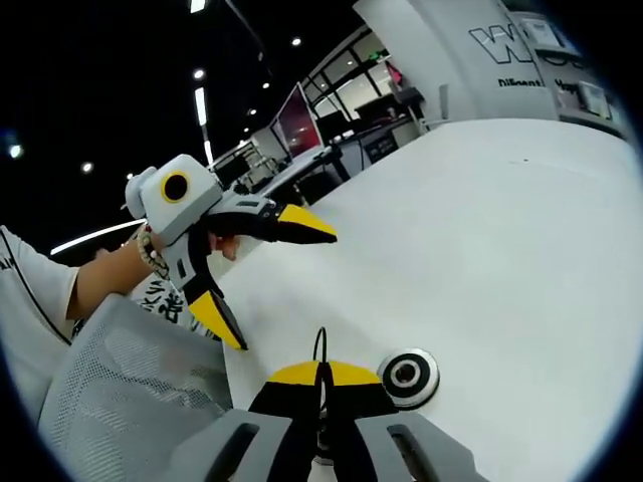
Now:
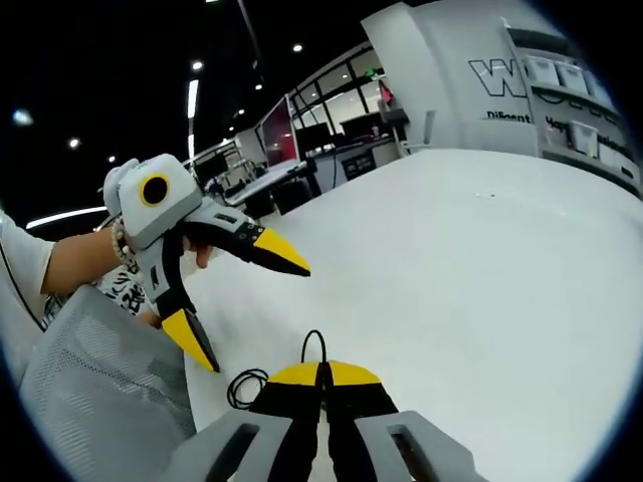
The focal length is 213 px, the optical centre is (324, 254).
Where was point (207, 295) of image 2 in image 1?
[240, 293]
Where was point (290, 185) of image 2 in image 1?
[314, 176]
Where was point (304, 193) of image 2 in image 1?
[330, 182]
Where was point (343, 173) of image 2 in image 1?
[367, 157]
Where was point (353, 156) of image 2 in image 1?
[374, 139]
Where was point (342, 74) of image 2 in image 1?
[347, 61]
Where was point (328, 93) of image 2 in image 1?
[336, 82]
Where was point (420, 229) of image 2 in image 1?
[454, 201]
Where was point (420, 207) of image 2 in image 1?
[450, 179]
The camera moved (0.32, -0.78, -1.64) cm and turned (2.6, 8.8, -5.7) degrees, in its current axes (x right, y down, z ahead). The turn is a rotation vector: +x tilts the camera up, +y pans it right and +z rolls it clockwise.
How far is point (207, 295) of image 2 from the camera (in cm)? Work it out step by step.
Same point in image 1: (240, 293)
Lens distortion: too large to triangulate
Estimated depth ~ 35.1 cm
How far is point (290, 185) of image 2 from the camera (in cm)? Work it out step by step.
Same point in image 1: (314, 176)
Lens distortion: small
With the camera's turn undone = (314, 176) rotated by (-2.6, -8.8, 5.7) degrees = (289, 183)
Parallax in y = 183 - 185 = -2 px, too small to triangulate
Estimated depth ~ 188.1 cm
